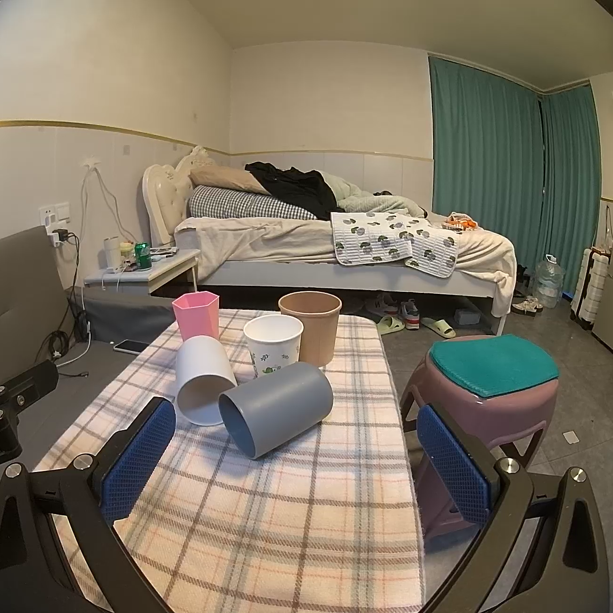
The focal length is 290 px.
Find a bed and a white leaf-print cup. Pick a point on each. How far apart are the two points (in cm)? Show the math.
Bed: pixel (266, 245), depth ≈ 148.1 cm
White leaf-print cup: pixel (274, 343), depth ≈ 32.2 cm
Offset across the image ≈ 42.4 cm
Depth offset = 148.1 − 32.2 = 115.9 cm
Total distance = √(offset across the image² + depth offset²) = √(42.4² + 115.9²) = 123.4 cm
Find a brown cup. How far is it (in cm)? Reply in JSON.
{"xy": [310, 325], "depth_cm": 38.3}
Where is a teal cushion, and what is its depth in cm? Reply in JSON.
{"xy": [491, 373], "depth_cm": 44.3}
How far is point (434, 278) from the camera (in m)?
1.41
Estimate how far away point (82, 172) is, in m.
0.91
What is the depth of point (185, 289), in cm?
144.3
